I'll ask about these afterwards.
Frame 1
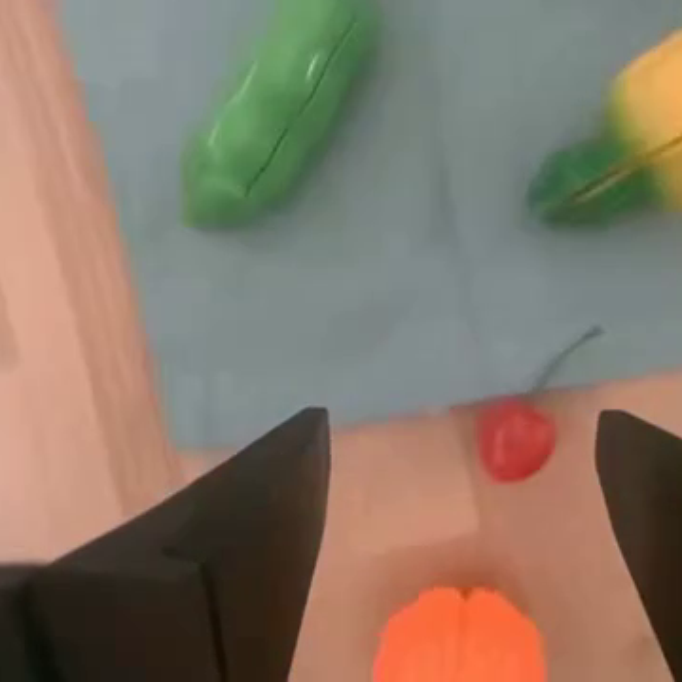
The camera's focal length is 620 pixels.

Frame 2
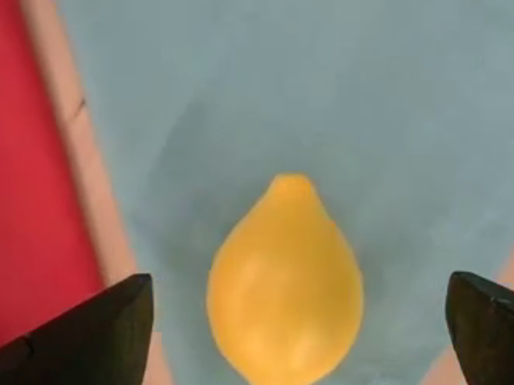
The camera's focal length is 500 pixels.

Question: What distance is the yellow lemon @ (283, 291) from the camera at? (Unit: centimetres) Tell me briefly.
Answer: The distance between the lens and the yellow lemon @ (283, 291) is 13 cm.

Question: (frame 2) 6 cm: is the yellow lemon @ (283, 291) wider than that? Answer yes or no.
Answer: no

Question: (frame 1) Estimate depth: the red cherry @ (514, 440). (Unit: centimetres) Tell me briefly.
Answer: The distance from the camera to the red cherry @ (514, 440) is 18 cm.

